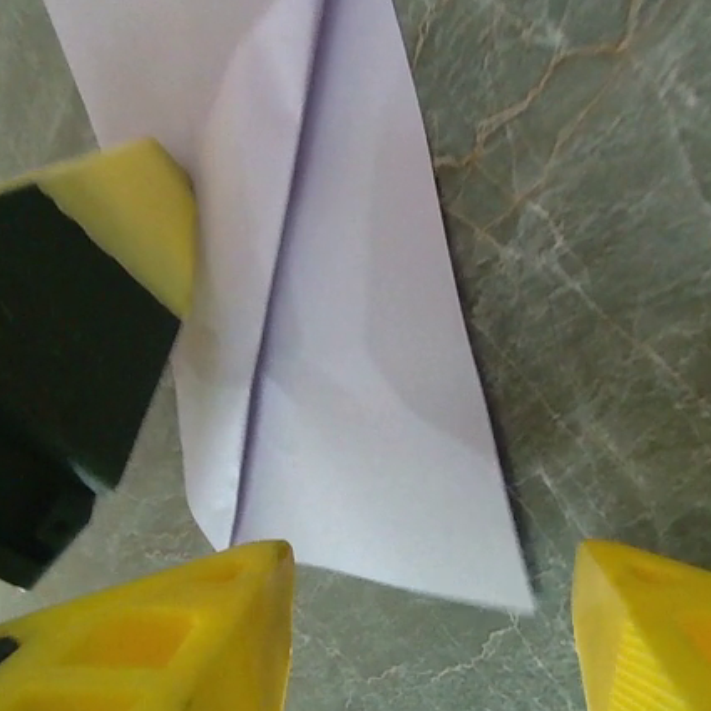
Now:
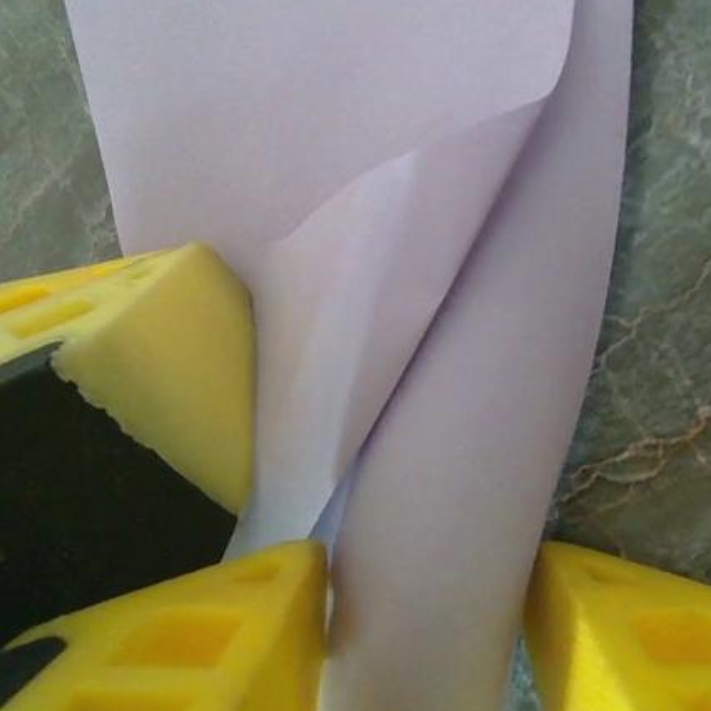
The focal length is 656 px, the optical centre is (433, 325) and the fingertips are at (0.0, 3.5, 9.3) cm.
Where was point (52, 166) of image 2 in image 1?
[60, 100]
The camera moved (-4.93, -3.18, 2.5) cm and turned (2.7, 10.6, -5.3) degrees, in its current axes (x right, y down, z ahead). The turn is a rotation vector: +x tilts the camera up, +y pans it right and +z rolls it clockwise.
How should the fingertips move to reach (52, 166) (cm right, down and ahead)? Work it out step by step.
In image 1: (60, 100)
Lens distortion: small
Without the rotation = (60, 100) rotated by (-2.7, -10.6, 5.3) degrees = (-88, 64)
Disparity in x = -88 − 52 = -140 px
Pixels from centre = -88 − 433 = -521 px
Depth = (focal length × move right − pixels from centre × move ahead) ÷ disparity = (656 × (-4.93) − (-521) × 2.5) ÷ (-140) = (-3234.08 − (-1302.5)) ÷ (-140) = -1931.58 ÷ (-140) = 13.8 cm
Right of the camera = (x − centre x) × depth ÷ focal length = (52 − 433) × 13.8 ÷ 656 = -8.0 cm
Down from the camera = (y − centre y) × depth ÷ focal length = (166 − 325) × 13.8 ÷ 656 = -3.3 cm
From the fingertips = (right, down, depth) − fingertips = (-8.0, -3.3, 13.8) − (0.0, 3.5, 9.3) = (-8.0, -6.8, 4.5) cm
If I closed now, would that point be between the fingertips? no
